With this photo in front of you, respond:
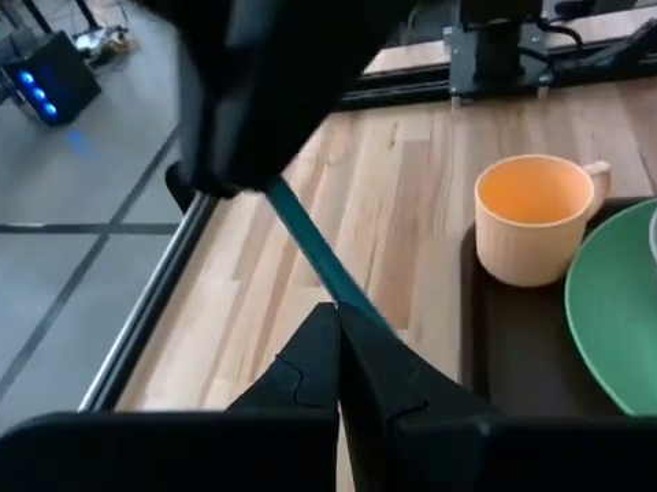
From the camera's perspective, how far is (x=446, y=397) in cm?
6.3

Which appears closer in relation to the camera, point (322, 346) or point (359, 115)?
point (322, 346)

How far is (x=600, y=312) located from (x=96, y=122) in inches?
132.09

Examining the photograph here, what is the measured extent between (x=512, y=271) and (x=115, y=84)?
12.255ft

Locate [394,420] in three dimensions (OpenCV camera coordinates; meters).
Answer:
(0.009, 0.024, 0.062)

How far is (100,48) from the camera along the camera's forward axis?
12.018 feet

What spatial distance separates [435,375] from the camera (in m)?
0.07

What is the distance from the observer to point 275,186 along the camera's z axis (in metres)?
0.08

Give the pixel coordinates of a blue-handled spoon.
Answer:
(319, 264)

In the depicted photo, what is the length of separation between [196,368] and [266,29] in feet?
1.39

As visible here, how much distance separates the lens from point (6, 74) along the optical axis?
116.06 inches

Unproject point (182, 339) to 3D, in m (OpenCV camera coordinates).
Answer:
(-0.156, 0.100, 0.464)

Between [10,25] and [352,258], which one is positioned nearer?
[352,258]

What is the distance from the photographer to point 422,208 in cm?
51.2

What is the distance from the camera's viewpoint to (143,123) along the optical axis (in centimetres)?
281.7

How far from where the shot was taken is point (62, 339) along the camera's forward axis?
1.71m

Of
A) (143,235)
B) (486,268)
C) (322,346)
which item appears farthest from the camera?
(143,235)

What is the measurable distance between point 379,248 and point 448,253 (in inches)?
2.82
